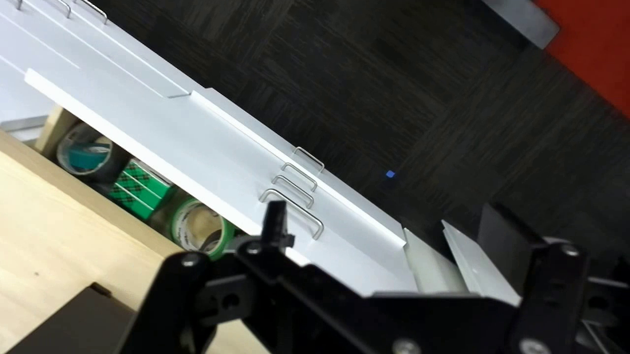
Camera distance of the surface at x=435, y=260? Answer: 114.3cm
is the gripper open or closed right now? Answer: the gripper is open.
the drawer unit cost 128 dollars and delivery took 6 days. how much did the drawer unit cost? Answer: the drawer unit cost 128 dollars.
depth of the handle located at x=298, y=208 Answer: 54.5cm
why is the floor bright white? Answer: it isn't, the floor is dark
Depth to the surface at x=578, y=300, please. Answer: 8.7cm
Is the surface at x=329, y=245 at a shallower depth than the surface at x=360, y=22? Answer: Yes
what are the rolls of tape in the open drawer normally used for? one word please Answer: sticking
